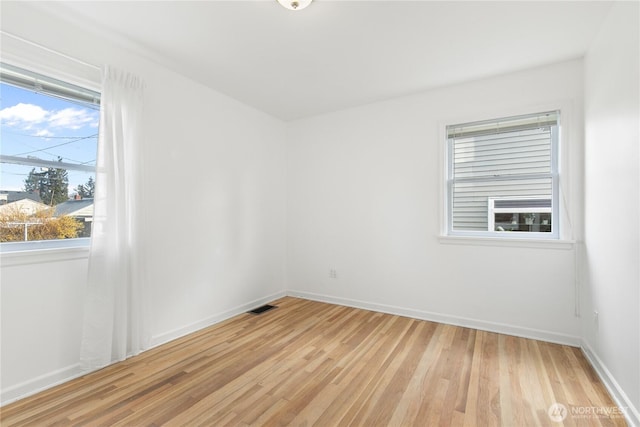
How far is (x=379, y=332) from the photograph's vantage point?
3.09m

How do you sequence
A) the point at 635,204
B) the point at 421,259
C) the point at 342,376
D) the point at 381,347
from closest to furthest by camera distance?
1. the point at 635,204
2. the point at 342,376
3. the point at 381,347
4. the point at 421,259

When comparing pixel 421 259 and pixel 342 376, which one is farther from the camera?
pixel 421 259

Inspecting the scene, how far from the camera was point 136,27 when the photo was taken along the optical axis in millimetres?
2270

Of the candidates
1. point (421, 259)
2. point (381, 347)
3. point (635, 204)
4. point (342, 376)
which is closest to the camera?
point (635, 204)

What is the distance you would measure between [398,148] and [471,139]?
0.81 m

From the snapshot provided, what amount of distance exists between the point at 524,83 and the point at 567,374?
2.68 meters

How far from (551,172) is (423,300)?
6.22ft

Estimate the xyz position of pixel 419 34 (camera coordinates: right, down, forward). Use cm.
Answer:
(81, -145, 236)

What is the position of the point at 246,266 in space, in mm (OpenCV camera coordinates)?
(-965, 696, 3807)

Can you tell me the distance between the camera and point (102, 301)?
7.49 ft

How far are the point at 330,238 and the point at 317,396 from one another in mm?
2333

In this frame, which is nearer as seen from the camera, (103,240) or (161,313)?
(103,240)

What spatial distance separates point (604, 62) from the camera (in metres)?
2.18

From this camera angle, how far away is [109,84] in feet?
7.77

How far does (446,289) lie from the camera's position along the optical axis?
3.34 metres

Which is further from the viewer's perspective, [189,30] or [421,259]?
[421,259]

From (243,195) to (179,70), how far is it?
1.53m

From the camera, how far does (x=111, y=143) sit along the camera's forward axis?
236cm

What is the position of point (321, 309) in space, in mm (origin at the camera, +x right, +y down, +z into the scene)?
(20, 1273, 3844)

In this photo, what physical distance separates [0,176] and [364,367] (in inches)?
117

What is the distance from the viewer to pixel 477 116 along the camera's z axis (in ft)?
10.5

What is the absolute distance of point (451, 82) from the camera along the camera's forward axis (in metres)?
3.21
